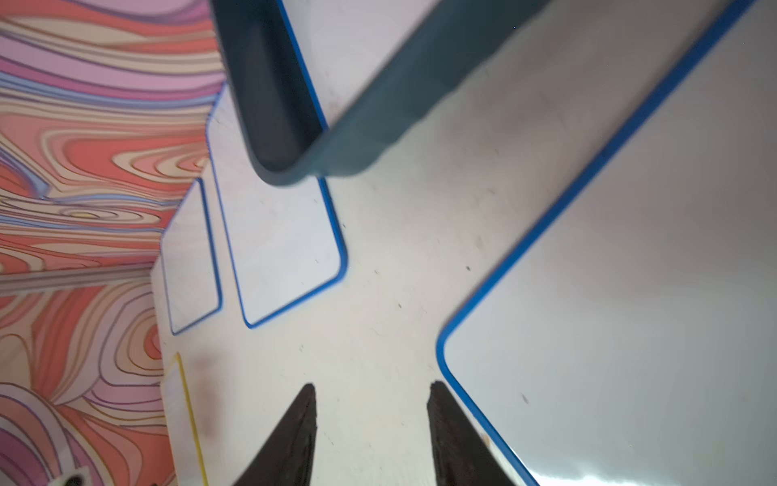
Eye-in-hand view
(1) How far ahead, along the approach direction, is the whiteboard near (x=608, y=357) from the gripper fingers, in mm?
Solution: 29 mm
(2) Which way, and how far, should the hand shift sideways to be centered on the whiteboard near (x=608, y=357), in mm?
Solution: right: 107 mm
